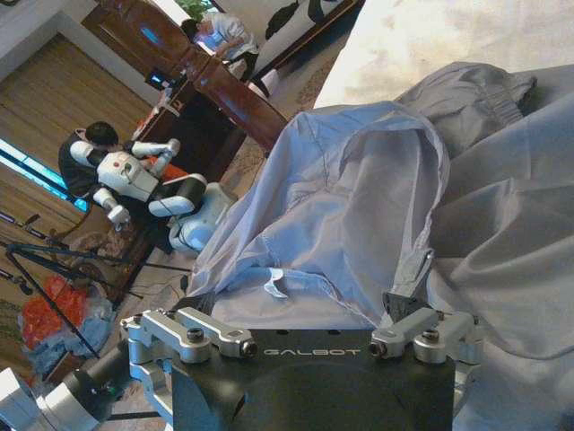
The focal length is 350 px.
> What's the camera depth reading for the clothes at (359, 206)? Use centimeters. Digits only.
32.9
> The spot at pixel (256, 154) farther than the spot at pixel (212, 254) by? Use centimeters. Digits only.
250.1
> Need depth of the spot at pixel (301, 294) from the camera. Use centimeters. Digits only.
37.7
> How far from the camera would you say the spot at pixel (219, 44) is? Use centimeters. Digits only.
353.5
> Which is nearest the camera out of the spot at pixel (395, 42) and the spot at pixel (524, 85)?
spot at pixel (524, 85)
